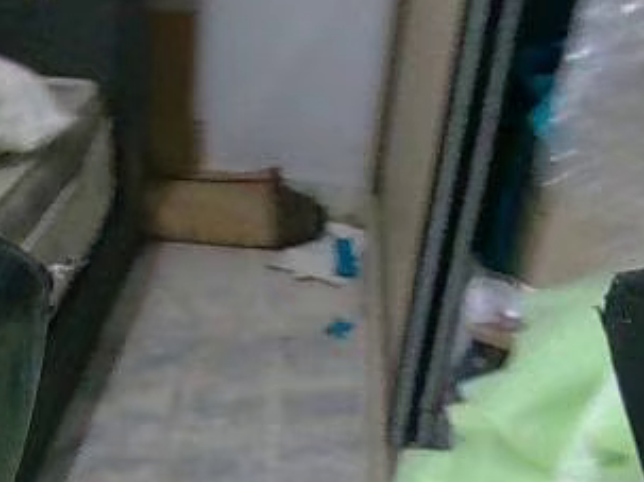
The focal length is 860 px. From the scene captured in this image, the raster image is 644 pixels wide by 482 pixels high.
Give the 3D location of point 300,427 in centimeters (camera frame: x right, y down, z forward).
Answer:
(-3.1, 26.3, 121.8)

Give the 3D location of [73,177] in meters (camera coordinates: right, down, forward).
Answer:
(-0.337, -0.087, 1.152)

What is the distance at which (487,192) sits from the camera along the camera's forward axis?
984 mm

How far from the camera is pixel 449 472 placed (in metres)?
0.70

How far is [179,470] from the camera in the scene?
1.12 m

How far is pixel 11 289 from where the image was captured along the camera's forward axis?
0.280ft

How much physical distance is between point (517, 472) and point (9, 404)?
58.8cm

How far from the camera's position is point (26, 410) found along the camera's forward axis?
94 mm

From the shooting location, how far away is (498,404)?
0.66 meters

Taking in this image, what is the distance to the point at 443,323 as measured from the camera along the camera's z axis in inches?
40.00

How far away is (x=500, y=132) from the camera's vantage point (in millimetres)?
956

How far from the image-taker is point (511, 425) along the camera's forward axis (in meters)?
0.63

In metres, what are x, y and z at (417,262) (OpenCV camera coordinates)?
(0.111, 0.025, 1.024)
